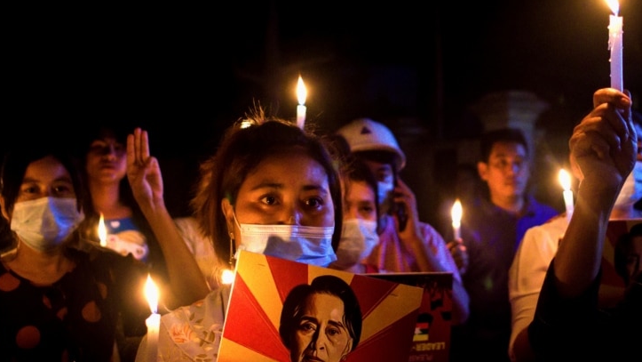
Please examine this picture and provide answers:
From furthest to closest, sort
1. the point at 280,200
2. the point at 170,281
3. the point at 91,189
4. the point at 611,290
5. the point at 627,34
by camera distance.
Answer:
1. the point at 627,34
2. the point at 91,189
3. the point at 170,281
4. the point at 611,290
5. the point at 280,200

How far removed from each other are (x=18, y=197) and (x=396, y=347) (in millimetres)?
2634

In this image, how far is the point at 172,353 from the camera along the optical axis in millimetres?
2331

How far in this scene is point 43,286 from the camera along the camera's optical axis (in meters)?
3.58

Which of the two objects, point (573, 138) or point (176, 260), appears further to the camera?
point (176, 260)

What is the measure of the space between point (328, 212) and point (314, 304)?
670 mm

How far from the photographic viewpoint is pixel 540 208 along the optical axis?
595 centimetres

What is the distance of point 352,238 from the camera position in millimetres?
4199

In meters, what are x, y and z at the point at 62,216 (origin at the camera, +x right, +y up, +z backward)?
(-1.42, -0.20, -3.72)

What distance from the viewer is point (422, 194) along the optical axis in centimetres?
1275

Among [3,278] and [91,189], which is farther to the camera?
[91,189]

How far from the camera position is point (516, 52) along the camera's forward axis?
1258 centimetres

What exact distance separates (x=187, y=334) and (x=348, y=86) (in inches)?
537

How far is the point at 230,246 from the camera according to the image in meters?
2.81

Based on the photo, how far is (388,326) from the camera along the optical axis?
6.50 feet

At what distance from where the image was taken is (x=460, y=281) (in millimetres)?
4692

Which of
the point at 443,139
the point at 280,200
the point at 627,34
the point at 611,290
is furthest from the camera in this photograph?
the point at 443,139

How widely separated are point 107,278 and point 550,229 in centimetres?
258

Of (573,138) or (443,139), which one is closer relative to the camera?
(573,138)

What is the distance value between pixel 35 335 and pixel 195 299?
2.61ft

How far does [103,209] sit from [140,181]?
1321 mm

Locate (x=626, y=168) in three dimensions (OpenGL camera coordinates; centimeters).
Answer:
(85, 3, -176)

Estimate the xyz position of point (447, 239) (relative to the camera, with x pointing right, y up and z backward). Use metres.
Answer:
(1.28, -0.59, -6.46)
